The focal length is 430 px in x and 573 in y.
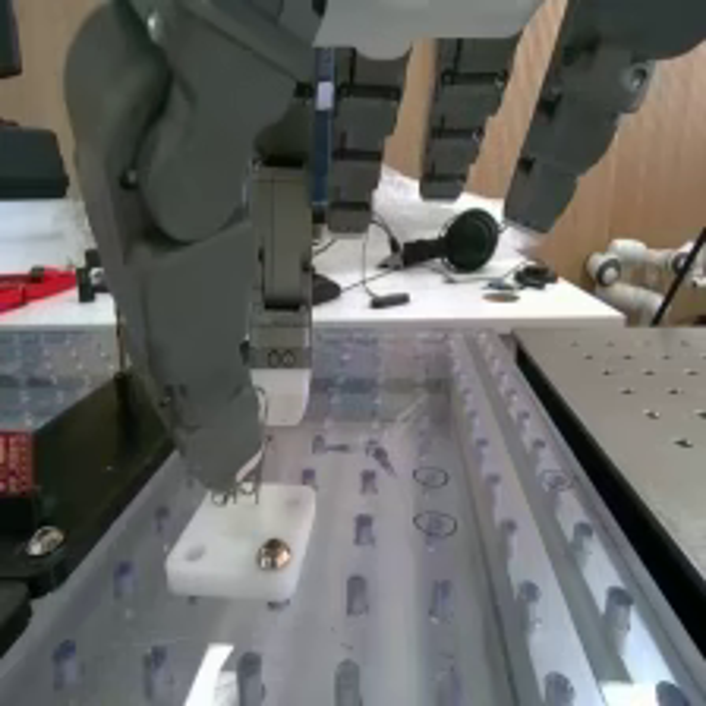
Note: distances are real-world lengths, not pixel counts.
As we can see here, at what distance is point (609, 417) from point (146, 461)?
21.7 centimetres

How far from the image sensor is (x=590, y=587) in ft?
0.411

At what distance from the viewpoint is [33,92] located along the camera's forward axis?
236.5 centimetres

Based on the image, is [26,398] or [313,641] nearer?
[313,641]

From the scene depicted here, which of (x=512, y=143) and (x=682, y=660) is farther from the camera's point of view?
(x=512, y=143)

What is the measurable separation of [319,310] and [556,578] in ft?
1.900

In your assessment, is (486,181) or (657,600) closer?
(657,600)

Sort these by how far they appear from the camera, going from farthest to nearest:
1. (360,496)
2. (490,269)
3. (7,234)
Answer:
(7,234) > (490,269) > (360,496)

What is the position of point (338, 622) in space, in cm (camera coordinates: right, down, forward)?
(-0.5, 5.6, 11.9)

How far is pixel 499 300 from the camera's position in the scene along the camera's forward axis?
68.5cm

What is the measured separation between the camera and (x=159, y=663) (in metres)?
0.109

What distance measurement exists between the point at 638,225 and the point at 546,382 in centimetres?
257.6

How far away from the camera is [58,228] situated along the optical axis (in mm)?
1205

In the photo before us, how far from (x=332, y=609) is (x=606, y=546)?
0.294 feet

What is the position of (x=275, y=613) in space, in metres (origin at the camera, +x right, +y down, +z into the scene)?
(-0.023, 0.055, 0.121)

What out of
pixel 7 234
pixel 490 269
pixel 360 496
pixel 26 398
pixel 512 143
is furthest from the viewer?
pixel 512 143

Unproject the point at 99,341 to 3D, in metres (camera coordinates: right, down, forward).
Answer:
(-0.208, -0.006, 0.345)

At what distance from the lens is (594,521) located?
5.84 inches

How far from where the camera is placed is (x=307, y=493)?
0.512ft

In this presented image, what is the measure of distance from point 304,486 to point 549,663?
0.088m

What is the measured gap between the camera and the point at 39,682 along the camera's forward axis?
10.7cm

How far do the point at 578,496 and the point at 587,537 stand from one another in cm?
2.0

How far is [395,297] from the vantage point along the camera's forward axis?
2.275 ft
